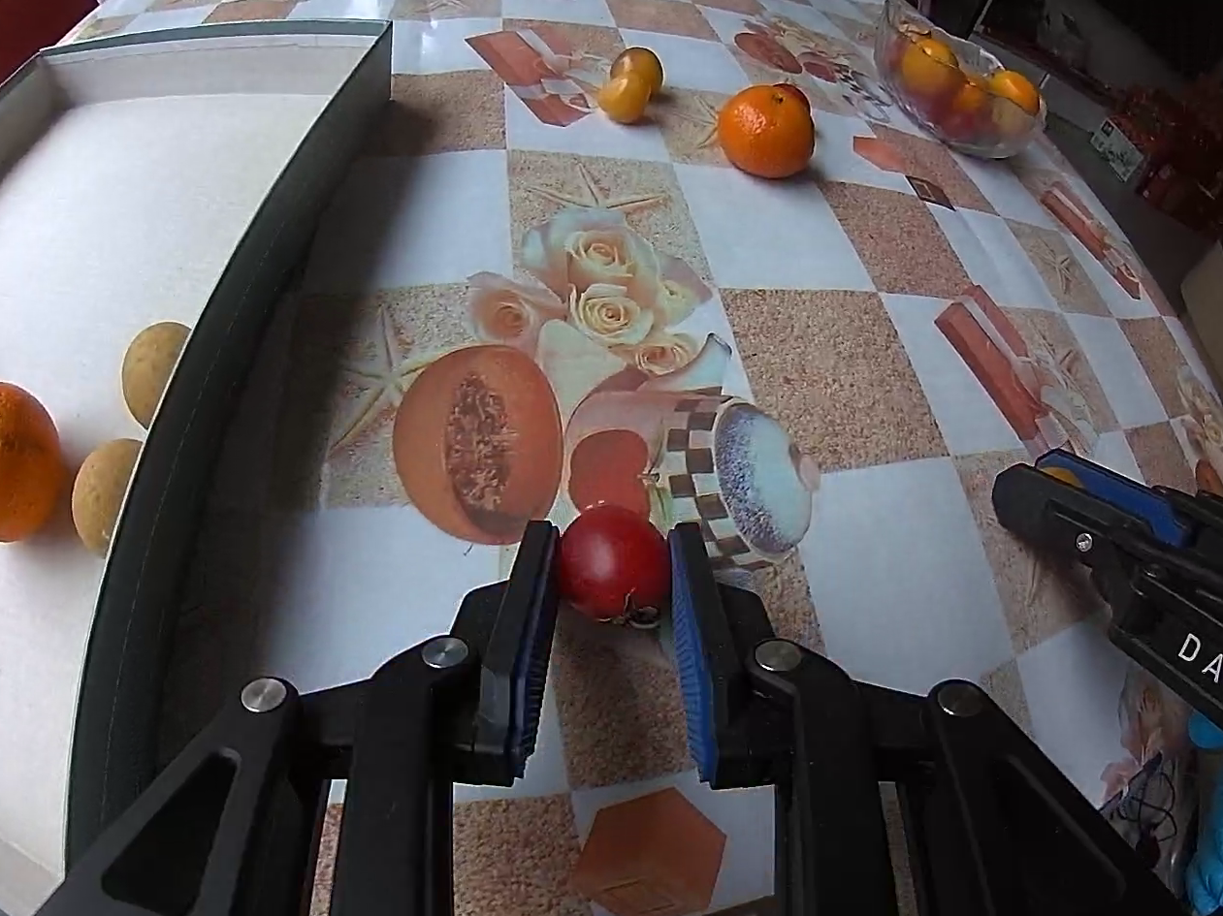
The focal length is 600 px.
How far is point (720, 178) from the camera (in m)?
0.22
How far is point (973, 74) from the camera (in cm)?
32.3
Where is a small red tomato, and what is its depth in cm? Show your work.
Position in the image: (616, 571)
Endpoints: (614, 505), (614, 620)
Apparent size = 620 - 505 = 115 px
True size ~ 2.3 cm
Depth = focal length * true size / apparent size = 600 * 2.3 / 115 = 12.0 cm
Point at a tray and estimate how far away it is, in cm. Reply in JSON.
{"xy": [136, 181], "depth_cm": 16.3}
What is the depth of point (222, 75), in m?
0.19
